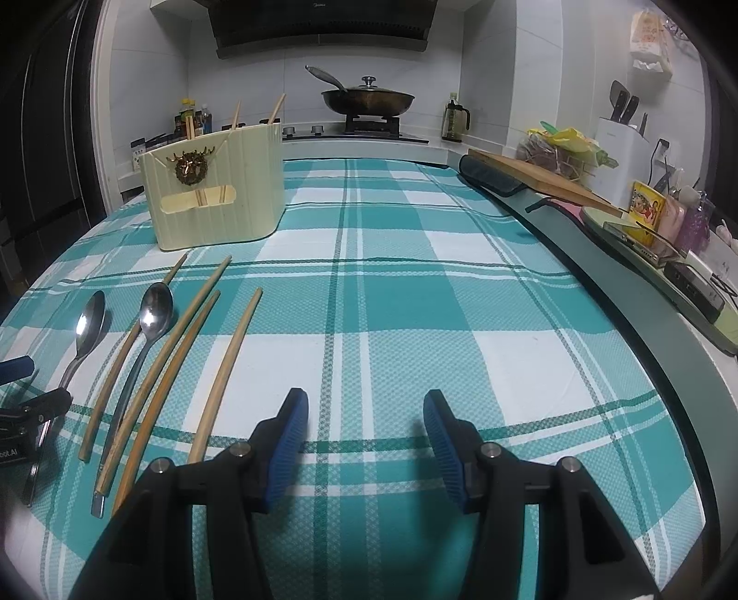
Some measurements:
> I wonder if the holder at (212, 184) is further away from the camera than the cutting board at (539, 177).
No
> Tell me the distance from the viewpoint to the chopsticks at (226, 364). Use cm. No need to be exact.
16 cm
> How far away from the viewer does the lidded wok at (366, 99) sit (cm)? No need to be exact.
69 cm
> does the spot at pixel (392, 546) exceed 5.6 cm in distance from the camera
Yes
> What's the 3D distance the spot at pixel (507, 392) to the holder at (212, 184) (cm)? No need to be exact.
31 cm
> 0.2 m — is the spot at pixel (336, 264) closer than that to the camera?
No
